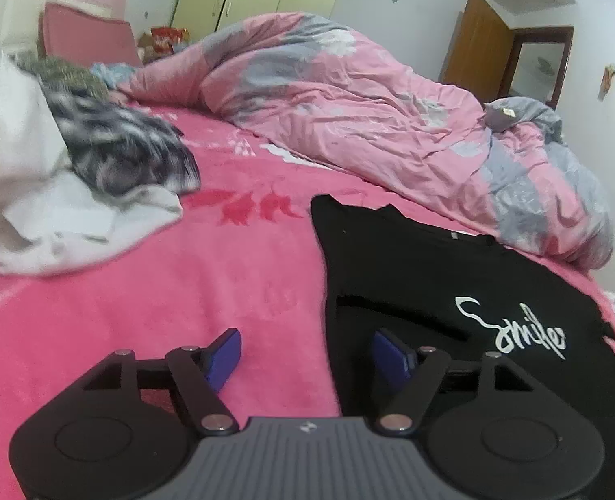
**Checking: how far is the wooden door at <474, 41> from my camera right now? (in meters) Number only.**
1.677

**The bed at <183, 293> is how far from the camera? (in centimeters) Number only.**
17.9

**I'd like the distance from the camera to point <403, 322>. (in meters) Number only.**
0.211

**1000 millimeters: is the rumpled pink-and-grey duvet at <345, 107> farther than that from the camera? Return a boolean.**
False

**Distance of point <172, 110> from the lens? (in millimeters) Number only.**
719

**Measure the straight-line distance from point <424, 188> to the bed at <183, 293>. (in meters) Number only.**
0.467

